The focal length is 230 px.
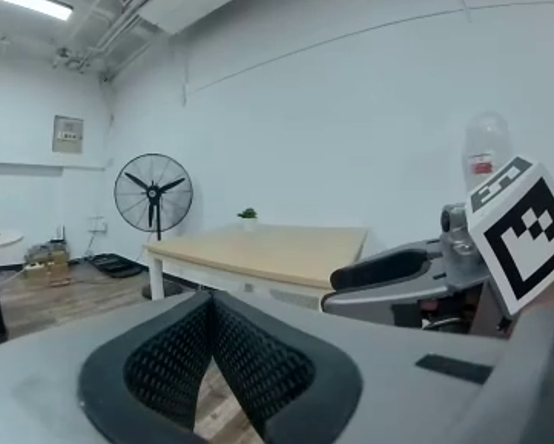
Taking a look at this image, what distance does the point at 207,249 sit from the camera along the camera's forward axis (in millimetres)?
1078

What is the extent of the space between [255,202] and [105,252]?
2.751m

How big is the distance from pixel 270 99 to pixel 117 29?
2.120 meters

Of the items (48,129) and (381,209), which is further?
(48,129)

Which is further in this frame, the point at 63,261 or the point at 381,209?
the point at 63,261

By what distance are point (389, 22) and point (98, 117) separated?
12.303 ft

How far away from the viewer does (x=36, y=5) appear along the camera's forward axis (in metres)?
0.696

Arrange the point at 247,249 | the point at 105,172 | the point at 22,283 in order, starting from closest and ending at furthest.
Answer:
the point at 247,249
the point at 22,283
the point at 105,172

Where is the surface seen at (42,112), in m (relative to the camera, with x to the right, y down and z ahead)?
(-2.987, -1.347, 1.769)

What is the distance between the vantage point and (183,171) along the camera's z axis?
1.985 m

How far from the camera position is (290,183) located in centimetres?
176.6

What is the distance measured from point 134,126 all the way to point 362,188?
2.776 m

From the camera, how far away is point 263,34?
64.61 inches

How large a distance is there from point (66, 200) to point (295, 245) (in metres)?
3.184

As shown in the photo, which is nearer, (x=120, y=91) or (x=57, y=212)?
(x=57, y=212)

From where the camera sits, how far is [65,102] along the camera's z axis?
6.647 ft

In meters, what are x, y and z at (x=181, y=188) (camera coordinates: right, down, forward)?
(-0.885, -0.306, 2.037)

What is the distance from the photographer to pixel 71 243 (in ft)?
8.090

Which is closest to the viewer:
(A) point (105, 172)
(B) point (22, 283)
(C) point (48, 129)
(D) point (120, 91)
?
(B) point (22, 283)

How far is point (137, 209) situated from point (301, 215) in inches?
58.21

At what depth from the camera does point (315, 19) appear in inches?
57.51

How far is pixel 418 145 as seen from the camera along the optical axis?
1.385 meters

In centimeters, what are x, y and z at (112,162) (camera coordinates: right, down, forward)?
(-238.6, -83.5, 274.7)
